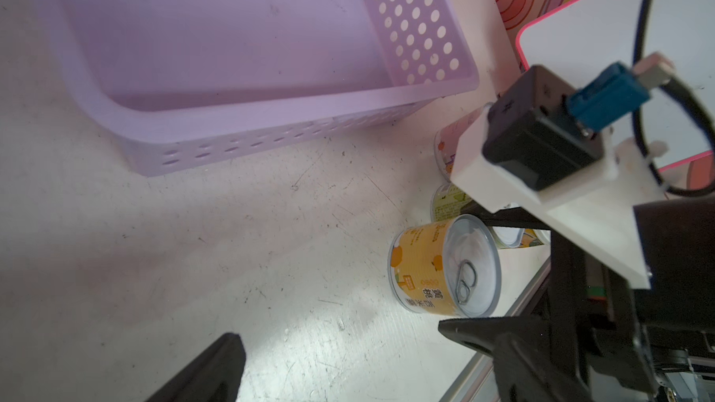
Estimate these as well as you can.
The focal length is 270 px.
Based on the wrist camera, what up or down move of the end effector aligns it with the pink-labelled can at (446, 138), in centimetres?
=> 1.0 up
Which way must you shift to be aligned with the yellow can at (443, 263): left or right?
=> right
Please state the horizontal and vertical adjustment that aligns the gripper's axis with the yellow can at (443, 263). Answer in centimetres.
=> 5.4 right, 3.5 down
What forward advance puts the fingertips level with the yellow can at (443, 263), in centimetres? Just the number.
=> 8.5
